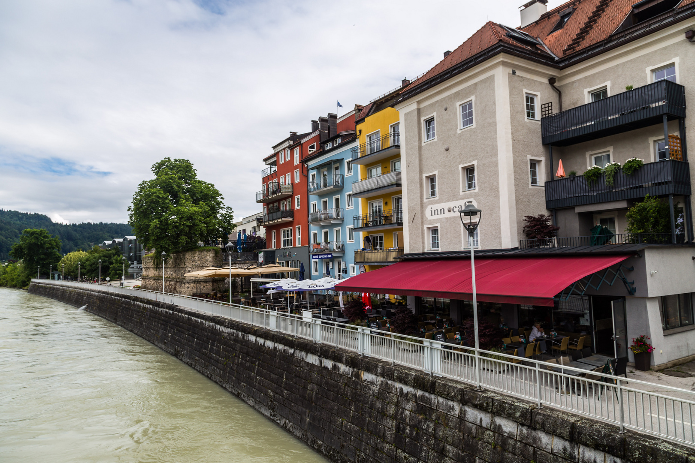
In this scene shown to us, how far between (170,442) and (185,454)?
3.82ft

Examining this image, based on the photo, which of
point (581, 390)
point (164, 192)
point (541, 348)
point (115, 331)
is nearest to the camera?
point (581, 390)

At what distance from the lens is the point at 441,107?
1947 cm

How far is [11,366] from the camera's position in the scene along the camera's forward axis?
22.7 m

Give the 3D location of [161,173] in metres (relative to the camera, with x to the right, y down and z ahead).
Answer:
(-19.95, -6.24, 45.34)

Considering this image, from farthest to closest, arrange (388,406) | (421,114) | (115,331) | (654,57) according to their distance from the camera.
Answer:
1. (115,331)
2. (421,114)
3. (654,57)
4. (388,406)

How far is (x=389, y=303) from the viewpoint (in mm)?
24062

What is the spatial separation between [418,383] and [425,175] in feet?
41.4

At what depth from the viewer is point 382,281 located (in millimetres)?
16906

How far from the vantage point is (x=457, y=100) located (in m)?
18.6

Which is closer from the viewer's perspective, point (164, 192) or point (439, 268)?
point (439, 268)

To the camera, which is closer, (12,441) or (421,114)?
(12,441)

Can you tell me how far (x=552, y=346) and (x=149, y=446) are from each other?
1233cm

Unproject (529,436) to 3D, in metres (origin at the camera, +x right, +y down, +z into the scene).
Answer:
(3.04, 3.43, 7.08)

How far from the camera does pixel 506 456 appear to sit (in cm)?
730

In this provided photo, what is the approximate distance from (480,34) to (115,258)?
76495 millimetres

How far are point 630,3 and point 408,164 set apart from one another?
35.6 feet

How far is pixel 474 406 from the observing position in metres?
8.07

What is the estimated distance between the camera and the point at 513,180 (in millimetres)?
16312

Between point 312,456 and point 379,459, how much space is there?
8.50 ft

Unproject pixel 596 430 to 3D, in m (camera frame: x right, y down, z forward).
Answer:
(3.68, 2.93, 6.23)

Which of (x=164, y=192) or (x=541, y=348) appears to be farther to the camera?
(x=164, y=192)

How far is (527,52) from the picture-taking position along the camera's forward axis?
16.7m
